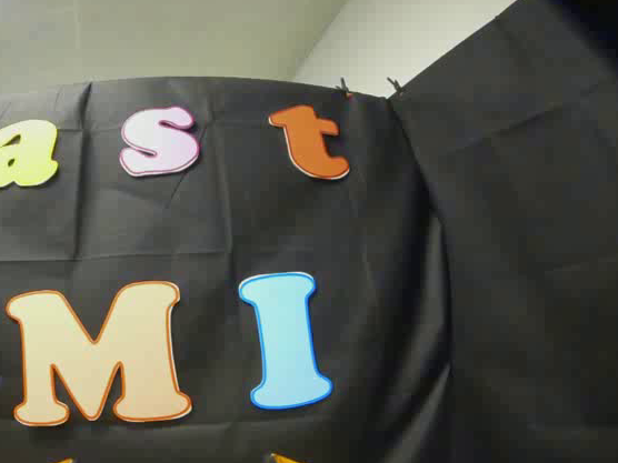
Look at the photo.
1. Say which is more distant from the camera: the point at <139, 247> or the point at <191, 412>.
point at <139, 247>
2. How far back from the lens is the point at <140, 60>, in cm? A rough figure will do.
188
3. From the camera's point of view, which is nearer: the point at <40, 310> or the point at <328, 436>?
point at <40, 310>
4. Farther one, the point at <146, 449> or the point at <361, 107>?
point at <361, 107>
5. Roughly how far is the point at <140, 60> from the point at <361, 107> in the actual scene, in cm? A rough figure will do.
158
